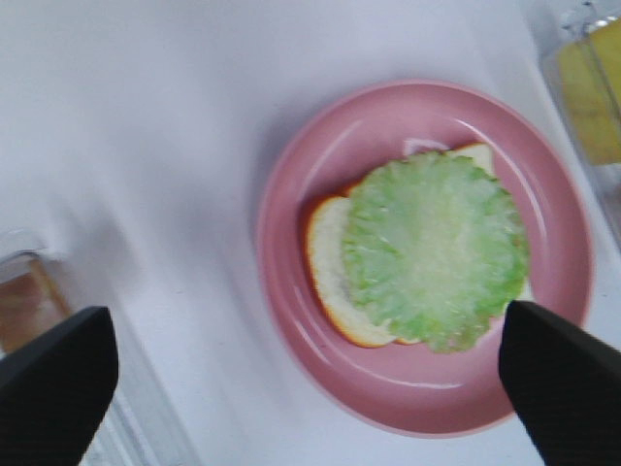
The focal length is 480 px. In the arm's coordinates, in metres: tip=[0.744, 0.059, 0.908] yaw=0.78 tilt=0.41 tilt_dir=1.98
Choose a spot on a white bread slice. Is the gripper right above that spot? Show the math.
White bread slice: at (328, 217)
Going straight down, the gripper lands at: (260, 270)
Gap right in the image ≈ 0.039 m
Gap up in the image ≈ 0.031 m
Image right, in the arm's axes = (cos(yaw), sin(yaw)) = (cos(0.78), sin(0.78)) = (0.711, 0.703)
Image up, in the arm's axes = (-sin(yaw), cos(yaw)) = (-0.703, 0.711)
Move = gap right * image right + gap up * image up = 0.039 * (0.711, 0.703) + 0.031 * (-0.703, 0.711) = (0.006, 0.049) m
New position = tip + move = (0.744, 0.059) + (0.006, 0.049) = (0.750, 0.108) m
Distance to move = sqrt(0.006^2 + 0.049^2) = 0.049 m
Lined up (within 0.02 m)? 0.049 >= 0.02, so no
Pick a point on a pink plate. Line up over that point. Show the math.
Pink plate: at (412, 390)
Going straight down, the gripper lands at: (260, 270)
Gap right in the image ≈ 0.097 m
Gap up in the image ≈ -0.075 m
Image right, in the arm's axes = (cos(yaw), sin(yaw)) = (cos(0.78), sin(0.78)) = (0.711, 0.703)
Image up, in the arm's axes = (-sin(yaw), cos(yaw)) = (-0.703, 0.711)
Move = gap right * image right + gap up * image up = 0.097 * (0.711, 0.703) + (-0.075) * (-0.703, 0.711) = (0.122, 0.015) m
New position = tip + move = (0.744, 0.059) + (0.122, 0.015) = (0.866, 0.074) m
Distance to move = sqrt(0.122^2 + 0.015^2) = 0.123 m
Lined up before moving (within 0.02 m)? 0.123 >= 0.02, so no
